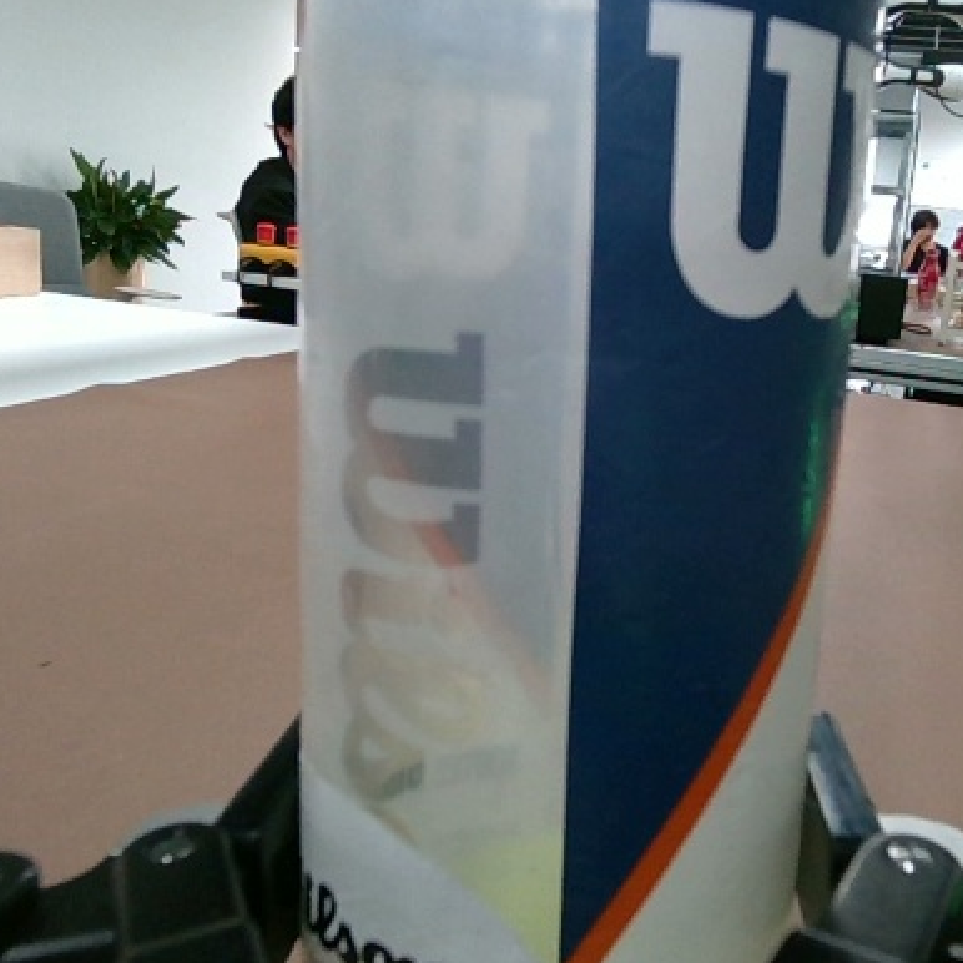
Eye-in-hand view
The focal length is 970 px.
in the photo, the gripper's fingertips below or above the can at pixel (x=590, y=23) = Below.
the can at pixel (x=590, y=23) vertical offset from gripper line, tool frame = Up 0.10 m.
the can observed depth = 0.08 m.
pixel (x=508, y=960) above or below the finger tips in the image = Below.
